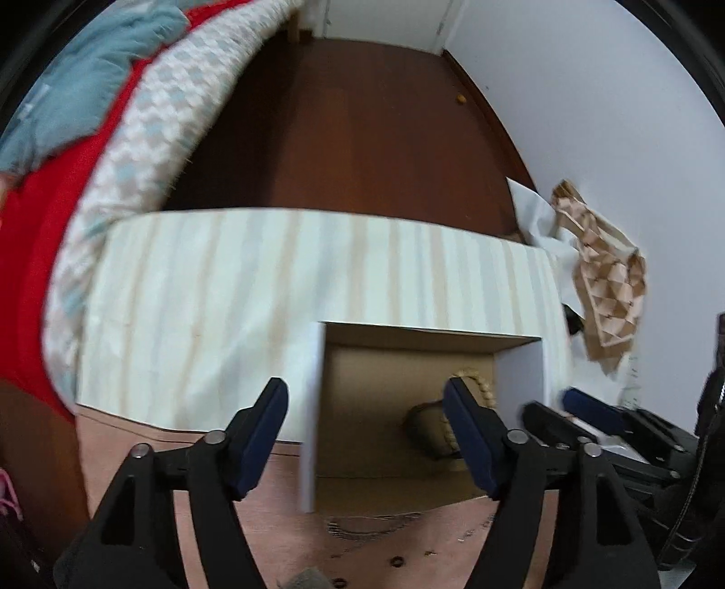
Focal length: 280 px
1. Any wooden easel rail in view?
No
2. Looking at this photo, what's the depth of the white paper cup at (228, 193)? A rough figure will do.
Can't see any white paper cup
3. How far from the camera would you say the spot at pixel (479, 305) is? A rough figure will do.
Roughly 0.27 metres
